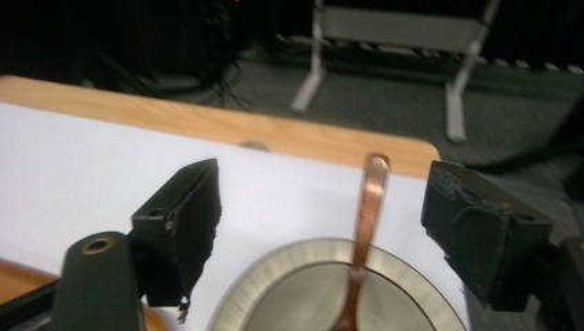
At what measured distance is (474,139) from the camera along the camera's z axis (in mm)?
1396

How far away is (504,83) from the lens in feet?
5.790

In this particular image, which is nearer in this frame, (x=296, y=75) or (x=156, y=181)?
(x=156, y=181)

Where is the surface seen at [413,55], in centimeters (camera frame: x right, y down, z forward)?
(83.1, -74.2, 202.3)

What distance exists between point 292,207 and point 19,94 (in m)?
0.553

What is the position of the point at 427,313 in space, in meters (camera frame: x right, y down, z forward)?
(0.101, 0.110, 0.220)

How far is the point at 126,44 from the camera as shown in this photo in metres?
1.406

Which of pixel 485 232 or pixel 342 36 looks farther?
pixel 342 36

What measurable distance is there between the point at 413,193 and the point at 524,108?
5.551ft

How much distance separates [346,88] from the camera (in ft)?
5.649

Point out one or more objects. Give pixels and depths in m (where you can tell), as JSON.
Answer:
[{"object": "brown spoon", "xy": [369, 207]}, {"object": "white plate", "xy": [269, 290], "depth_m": 0.238}]

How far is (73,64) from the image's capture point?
1.337 metres

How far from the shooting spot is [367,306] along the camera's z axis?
0.752 ft

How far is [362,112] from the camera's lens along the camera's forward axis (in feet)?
5.113

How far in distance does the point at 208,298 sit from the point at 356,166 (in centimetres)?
24.0

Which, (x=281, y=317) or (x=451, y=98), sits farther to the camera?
(x=451, y=98)

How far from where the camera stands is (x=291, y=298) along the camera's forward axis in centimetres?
23.3

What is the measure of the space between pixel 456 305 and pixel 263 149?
0.932ft
